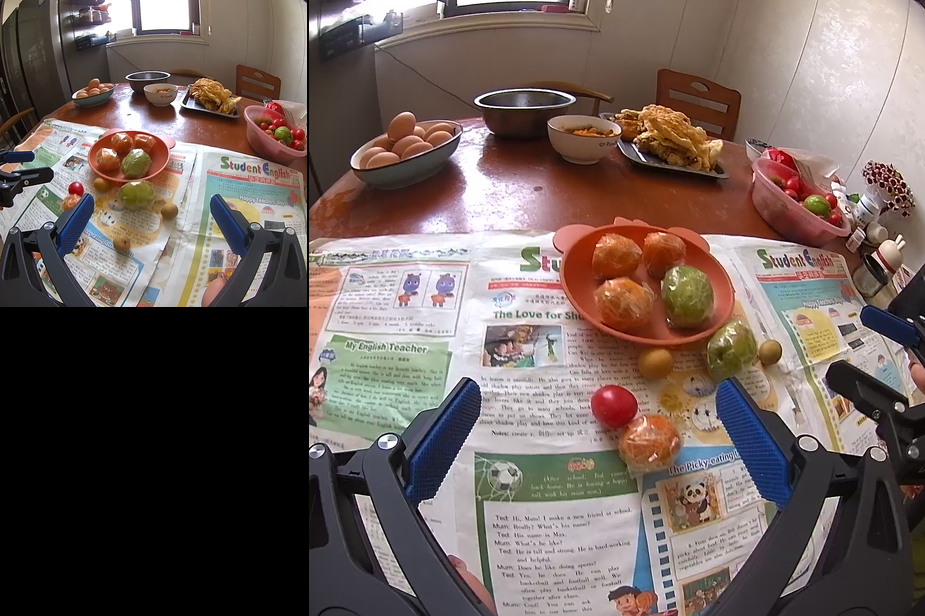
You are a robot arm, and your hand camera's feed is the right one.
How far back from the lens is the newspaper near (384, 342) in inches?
roughly 7.1 in
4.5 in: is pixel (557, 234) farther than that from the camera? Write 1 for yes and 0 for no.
1
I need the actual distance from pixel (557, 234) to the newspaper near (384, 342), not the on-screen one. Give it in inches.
roughly 7.1 in
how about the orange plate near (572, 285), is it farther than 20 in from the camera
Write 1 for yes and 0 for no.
0
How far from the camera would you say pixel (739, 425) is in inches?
roughly 3.7 in
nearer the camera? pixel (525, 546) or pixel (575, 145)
pixel (525, 546)
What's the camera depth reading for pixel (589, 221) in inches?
roughly 12.7 in
